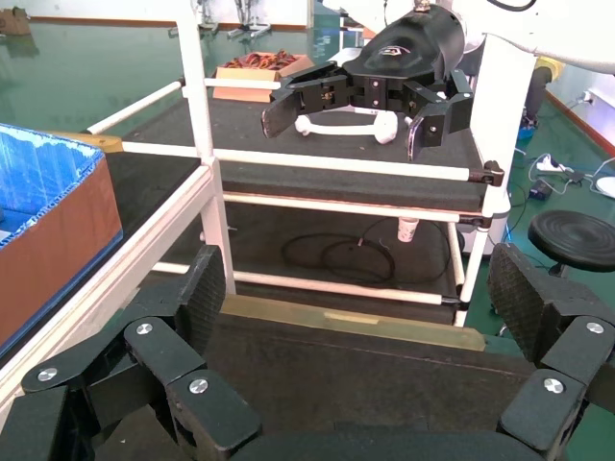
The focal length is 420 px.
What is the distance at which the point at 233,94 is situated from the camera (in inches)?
67.75

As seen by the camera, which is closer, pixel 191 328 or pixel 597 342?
pixel 597 342

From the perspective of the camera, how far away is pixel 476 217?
3.125 ft

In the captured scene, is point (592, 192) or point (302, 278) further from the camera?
point (592, 192)

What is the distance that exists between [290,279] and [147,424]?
33.48 inches

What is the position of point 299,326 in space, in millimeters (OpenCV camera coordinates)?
(-11, 136, 596)

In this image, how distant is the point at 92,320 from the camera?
0.362m

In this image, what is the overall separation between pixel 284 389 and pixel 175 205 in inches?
10.27

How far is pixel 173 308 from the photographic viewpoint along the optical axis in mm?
117

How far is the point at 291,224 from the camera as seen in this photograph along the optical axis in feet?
5.225

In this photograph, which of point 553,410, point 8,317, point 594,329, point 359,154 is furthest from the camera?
point 359,154

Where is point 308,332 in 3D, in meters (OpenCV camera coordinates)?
(0.003, 0.143, 0.584)

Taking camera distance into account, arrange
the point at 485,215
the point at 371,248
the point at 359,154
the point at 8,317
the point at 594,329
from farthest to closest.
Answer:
the point at 371,248
the point at 359,154
the point at 485,215
the point at 8,317
the point at 594,329

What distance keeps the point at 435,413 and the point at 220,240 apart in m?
0.370

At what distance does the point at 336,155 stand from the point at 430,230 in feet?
1.911

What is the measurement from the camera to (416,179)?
1.028m

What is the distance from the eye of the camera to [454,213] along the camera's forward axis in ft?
3.156

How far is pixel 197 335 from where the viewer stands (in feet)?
0.413

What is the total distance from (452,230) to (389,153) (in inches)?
17.12

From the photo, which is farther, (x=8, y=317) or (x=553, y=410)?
(x=8, y=317)

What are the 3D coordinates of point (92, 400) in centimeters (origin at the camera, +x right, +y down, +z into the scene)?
(-4.9, 3.9, 9.7)

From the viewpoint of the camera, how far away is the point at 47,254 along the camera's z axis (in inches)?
12.27

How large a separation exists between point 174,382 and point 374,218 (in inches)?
61.47
